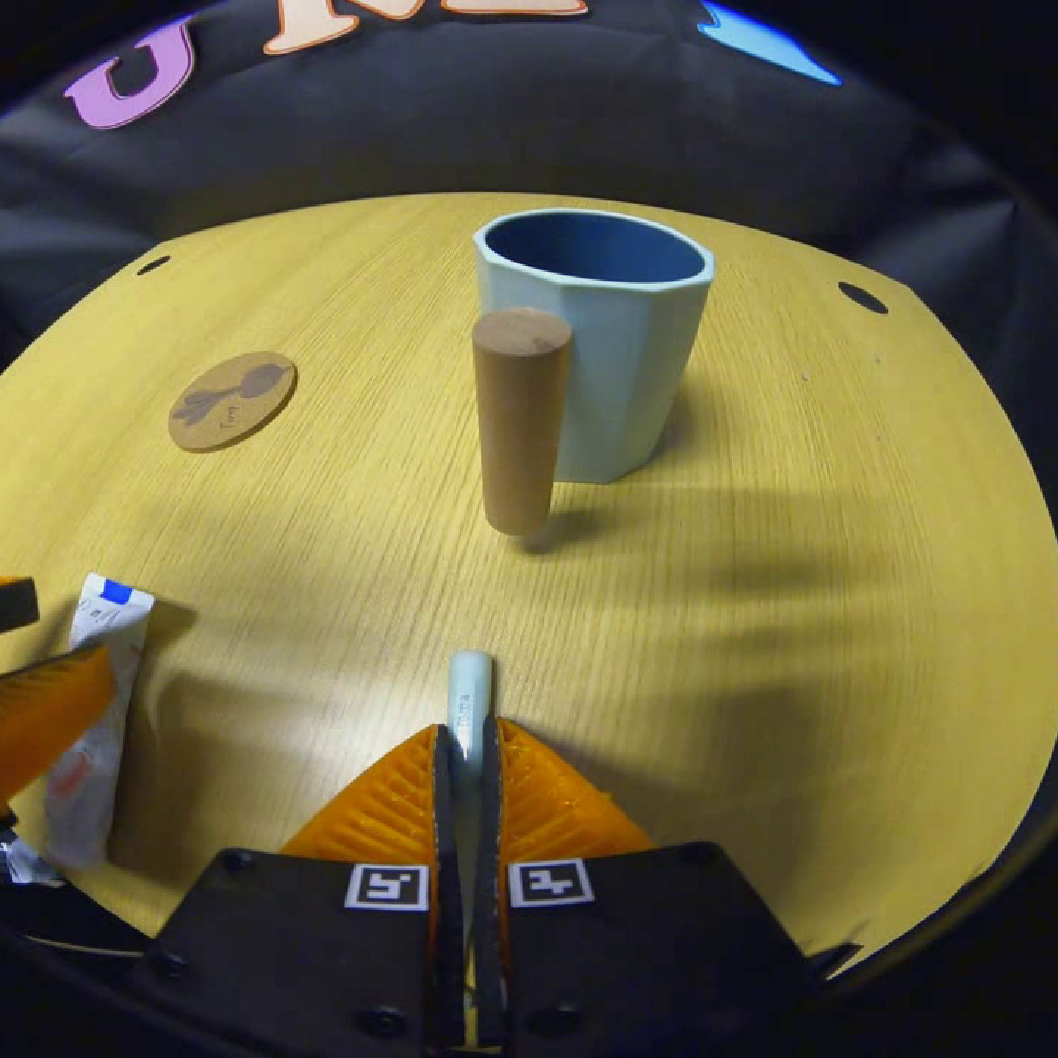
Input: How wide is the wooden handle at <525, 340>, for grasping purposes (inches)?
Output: 0.8 inches
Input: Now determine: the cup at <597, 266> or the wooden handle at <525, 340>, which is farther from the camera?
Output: The cup
